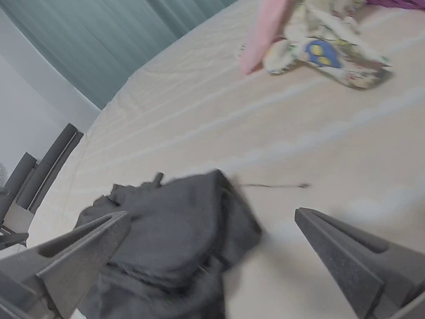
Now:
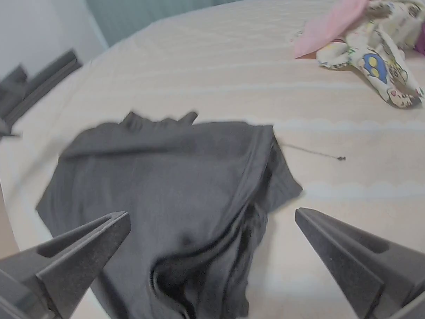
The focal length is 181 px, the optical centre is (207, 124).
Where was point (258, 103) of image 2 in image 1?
[216, 143]
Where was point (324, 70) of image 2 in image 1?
[276, 78]
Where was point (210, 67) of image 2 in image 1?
[175, 114]
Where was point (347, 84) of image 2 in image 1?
[301, 85]
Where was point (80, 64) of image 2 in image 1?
[82, 135]
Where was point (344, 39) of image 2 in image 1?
[283, 35]
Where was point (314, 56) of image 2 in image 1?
[262, 66]
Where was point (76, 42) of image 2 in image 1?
[71, 116]
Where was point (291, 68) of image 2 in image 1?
[244, 88]
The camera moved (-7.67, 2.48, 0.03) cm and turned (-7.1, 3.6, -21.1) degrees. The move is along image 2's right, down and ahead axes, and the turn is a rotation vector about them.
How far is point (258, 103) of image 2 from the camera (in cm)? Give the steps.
In image 1: (216, 143)
Lens distortion: small
Corrected for the turn = (216, 143) rotated by (7.1, -3.6, 21.1) degrees = (202, 121)
Disparity in x = 202 − 258 = -56 px
Pixels from centre = 202 − 207 = -5 px
Depth = (focal length × move right − pixels from centre × move ahead) / disparity = (181 × (-7.67) − (-5) × 0.03) / (-56) = (-1388.27 − (-0.15)) / (-56) = -1388.12 / (-56) = 24.8 cm
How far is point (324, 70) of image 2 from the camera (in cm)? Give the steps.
In image 1: (276, 78)
Lens distortion: too large to triangulate
Depth by eye ≈ 25.0 cm
